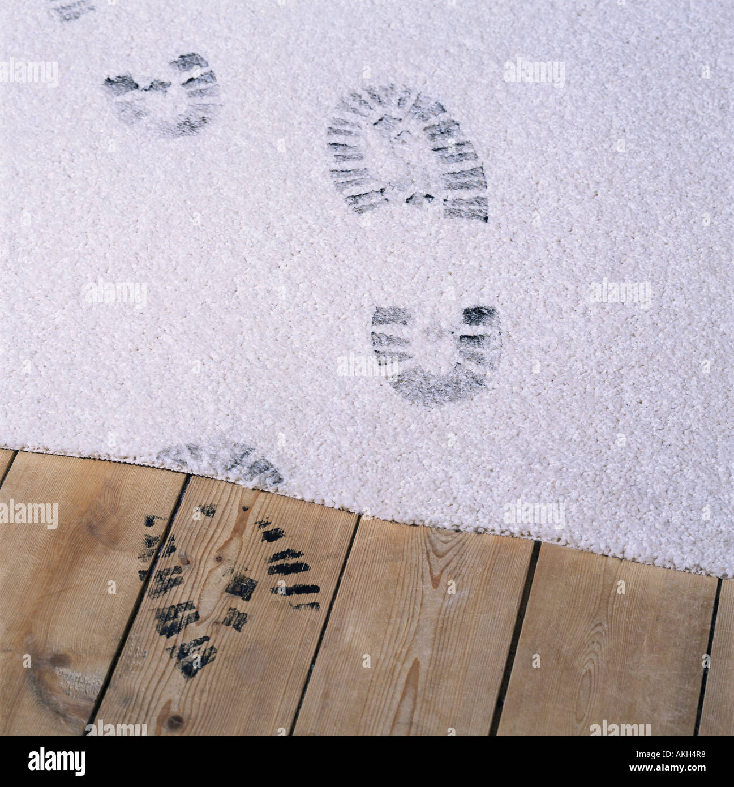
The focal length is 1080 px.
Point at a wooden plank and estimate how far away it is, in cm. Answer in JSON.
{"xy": [231, 615], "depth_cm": 72.0}
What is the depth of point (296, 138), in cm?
87.6
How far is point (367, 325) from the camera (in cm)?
81.2
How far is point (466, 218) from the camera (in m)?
0.85
